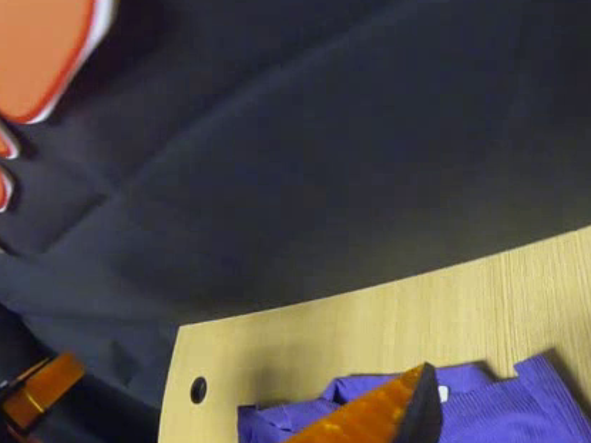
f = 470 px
- Please tell me whether pixel <490, 442> or pixel <380, 355> is farther from the camera.
a: pixel <490, 442>
b: pixel <380, 355>
- b
- Please tell me whether pixel <308, 386> or pixel <558, 366> is farther from the camera.
a: pixel <308, 386>
b: pixel <558, 366>
- a
- Compute the depth of pixel <437, 237> in camera coordinates.
a: 0.366 m
b: 0.237 m
c: 0.564 m
d: 0.870 m
- a
- How far are pixel <194, 231> and pixel <490, 442> from each other?
a: 0.300 m
b: 0.186 m
- a
- what is distance of pixel <194, 231> to the camera
a: 0.232 m
b: 0.622 m
c: 0.379 m
- c
- How far off is pixel <460, 259> from whoever took this picture?
a: 0.419 m
b: 0.899 m
- a
- How much distance lies between pixel <308, 386> and pixel <558, 366>, point to point?
a: 1.368 m
b: 0.636 m
c: 0.296 m
d: 2.942 m
- c
